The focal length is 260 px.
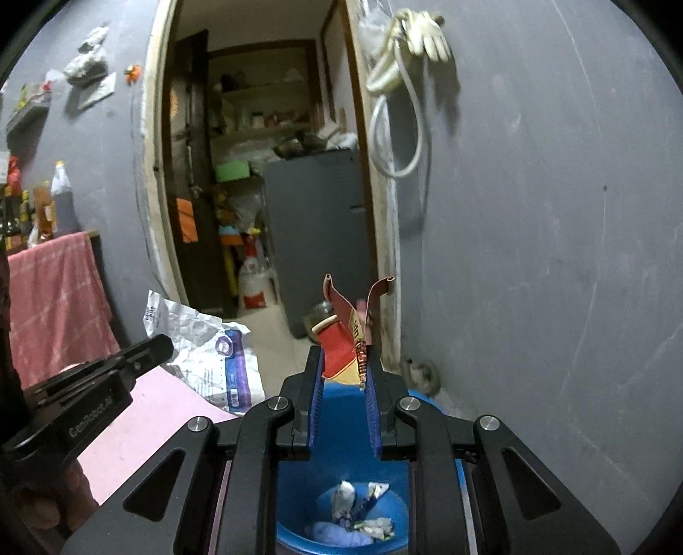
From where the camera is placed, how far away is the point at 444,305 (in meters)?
0.787

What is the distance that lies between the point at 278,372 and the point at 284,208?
27.74 inches

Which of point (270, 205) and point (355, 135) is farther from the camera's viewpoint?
point (355, 135)

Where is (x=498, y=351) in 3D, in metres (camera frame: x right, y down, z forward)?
(0.399, 0.167, 0.554)

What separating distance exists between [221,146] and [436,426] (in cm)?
208.8

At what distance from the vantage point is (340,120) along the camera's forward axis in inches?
58.83

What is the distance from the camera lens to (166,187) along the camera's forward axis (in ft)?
2.182

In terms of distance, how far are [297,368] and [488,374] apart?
0.763 meters

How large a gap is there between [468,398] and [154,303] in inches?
32.81

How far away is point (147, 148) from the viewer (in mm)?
552

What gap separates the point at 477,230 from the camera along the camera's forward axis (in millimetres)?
573

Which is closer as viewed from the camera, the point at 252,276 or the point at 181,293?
the point at 181,293

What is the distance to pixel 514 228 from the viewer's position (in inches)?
17.85

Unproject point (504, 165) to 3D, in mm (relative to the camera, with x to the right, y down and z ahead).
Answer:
(350, -252, 432)

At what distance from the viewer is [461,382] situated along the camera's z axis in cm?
73.0

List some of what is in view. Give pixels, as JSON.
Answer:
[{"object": "blue bin", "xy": [294, 529]}]

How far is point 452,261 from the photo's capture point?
70.2cm

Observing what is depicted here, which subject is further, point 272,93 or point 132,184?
point 272,93
